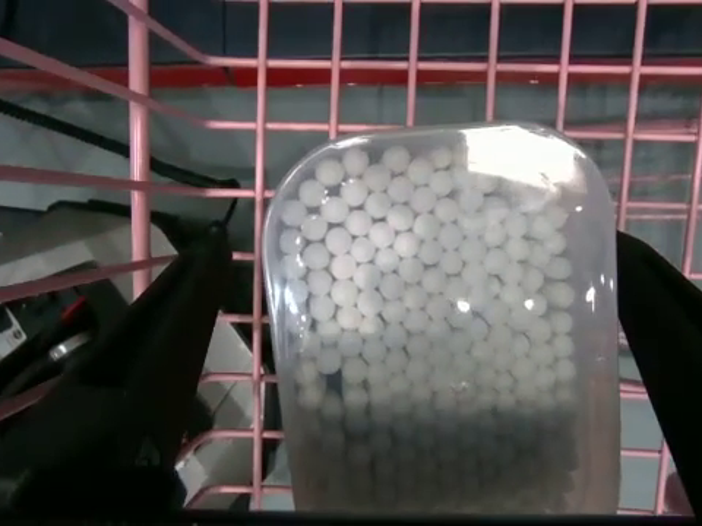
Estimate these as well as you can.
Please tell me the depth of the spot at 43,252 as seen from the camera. ~592 mm
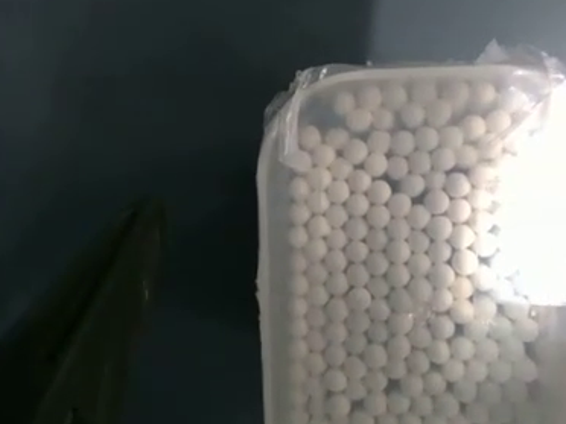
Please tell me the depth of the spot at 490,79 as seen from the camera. ~89 mm
